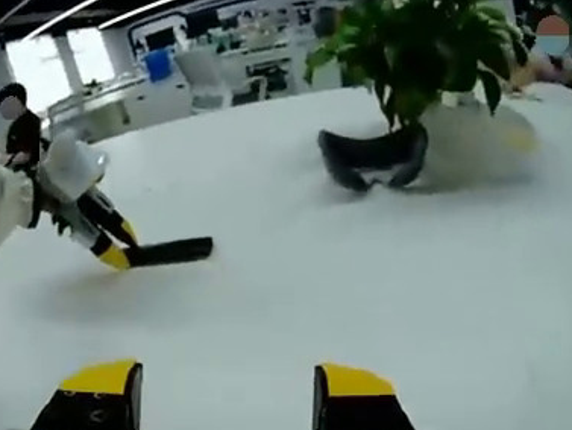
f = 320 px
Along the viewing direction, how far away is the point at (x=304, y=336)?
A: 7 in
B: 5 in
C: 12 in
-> C
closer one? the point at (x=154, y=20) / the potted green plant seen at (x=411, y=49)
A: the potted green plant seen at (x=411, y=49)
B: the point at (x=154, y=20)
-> A
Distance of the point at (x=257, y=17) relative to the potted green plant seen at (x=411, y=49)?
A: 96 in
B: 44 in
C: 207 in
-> C
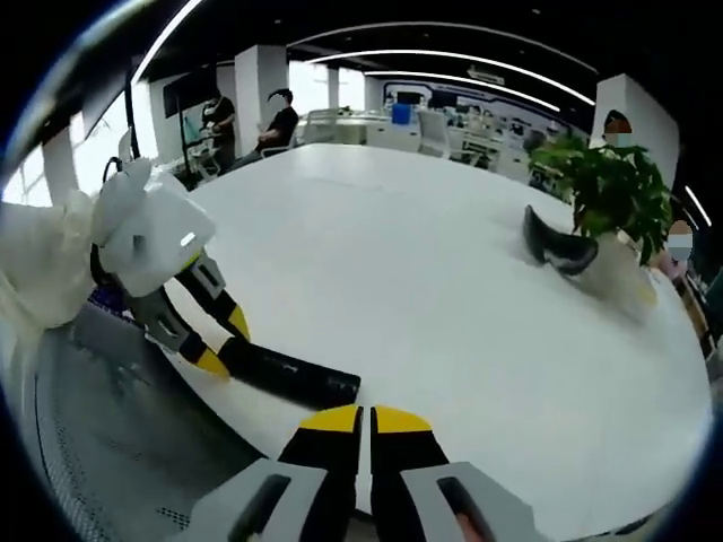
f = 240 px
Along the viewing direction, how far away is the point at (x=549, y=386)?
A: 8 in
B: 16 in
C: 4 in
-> A
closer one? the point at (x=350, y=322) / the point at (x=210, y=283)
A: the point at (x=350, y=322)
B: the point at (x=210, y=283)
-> B
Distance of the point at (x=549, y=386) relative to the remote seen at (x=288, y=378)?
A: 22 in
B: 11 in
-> B
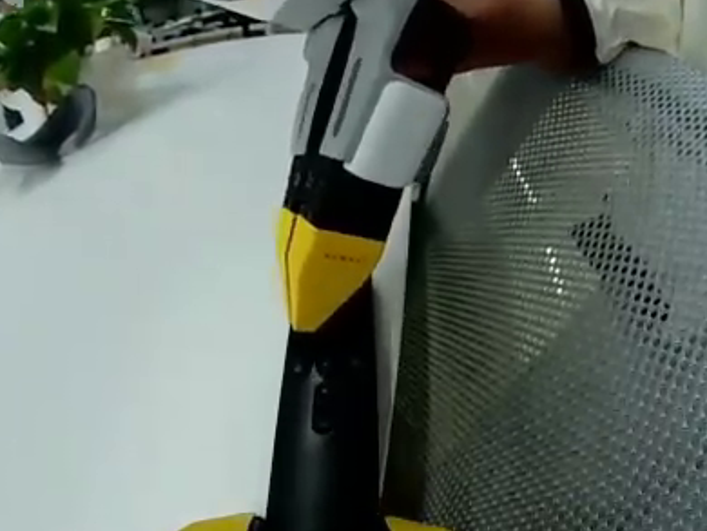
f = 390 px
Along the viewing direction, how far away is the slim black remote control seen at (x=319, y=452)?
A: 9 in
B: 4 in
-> B
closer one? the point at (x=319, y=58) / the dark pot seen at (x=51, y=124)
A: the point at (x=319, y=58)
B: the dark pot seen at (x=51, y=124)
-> A
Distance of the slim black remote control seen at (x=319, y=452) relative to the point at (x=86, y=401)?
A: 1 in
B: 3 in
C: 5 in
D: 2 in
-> C
